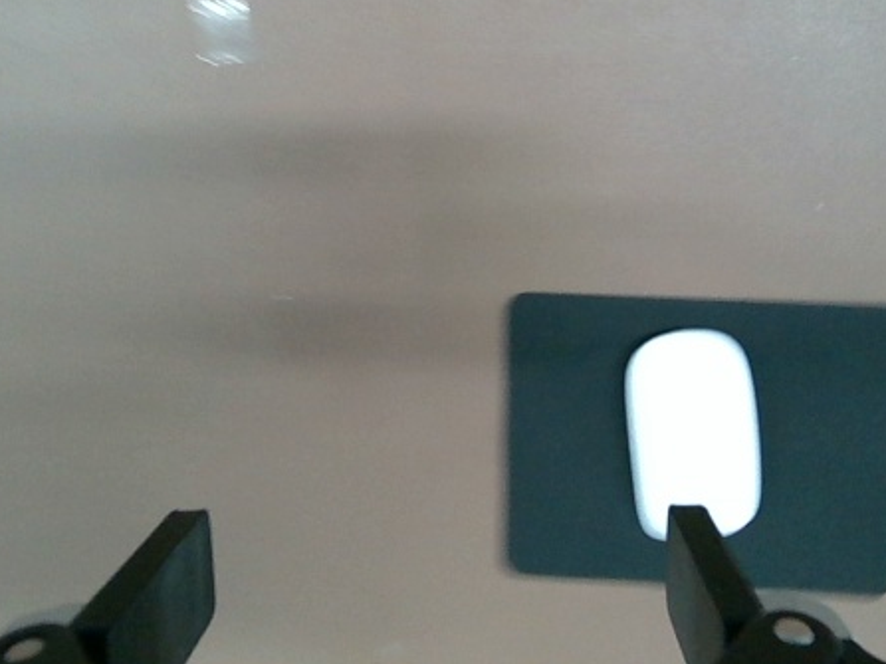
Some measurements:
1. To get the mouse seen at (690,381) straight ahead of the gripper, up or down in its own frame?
Go down.
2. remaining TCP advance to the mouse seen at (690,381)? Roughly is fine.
Something like 0.22 meters.
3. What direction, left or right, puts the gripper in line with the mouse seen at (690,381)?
The mouse seen at (690,381)? right.
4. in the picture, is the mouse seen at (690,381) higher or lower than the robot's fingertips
The mouse seen at (690,381) is higher in the picture.
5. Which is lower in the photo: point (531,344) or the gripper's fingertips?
The gripper's fingertips are lower in the photo.
